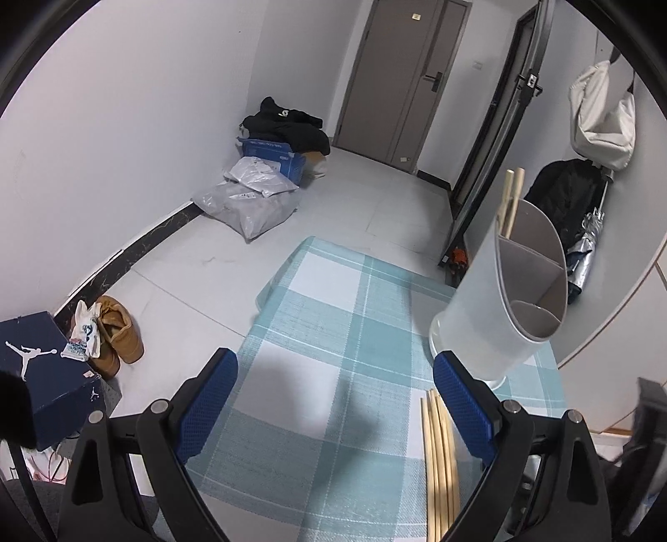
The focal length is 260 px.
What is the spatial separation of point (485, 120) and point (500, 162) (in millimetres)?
1295

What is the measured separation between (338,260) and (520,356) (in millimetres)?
243

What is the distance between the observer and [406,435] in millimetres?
188

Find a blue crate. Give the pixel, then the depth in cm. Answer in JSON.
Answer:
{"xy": [271, 156], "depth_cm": 111.8}

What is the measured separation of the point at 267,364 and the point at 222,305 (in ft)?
1.975

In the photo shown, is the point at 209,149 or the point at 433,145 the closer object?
the point at 209,149

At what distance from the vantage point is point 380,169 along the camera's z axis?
6.994ft

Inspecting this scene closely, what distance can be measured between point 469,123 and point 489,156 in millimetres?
1011

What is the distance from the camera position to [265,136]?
1.015 meters

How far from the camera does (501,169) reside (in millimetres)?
955

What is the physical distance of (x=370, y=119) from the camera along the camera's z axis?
6.788ft

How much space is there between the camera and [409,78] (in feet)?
5.517

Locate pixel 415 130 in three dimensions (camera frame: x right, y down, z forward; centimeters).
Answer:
(77.1, -143.5, 200.0)

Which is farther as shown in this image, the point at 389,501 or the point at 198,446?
the point at 389,501

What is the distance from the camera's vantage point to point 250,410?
0.175m

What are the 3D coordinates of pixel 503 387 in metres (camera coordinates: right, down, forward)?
(0.207, 0.125, 0.243)

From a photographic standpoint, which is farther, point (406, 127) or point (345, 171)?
point (406, 127)

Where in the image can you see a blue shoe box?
[37, 366]

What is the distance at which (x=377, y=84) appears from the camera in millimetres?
1817

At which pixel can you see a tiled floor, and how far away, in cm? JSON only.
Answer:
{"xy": [354, 199], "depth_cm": 148.4}
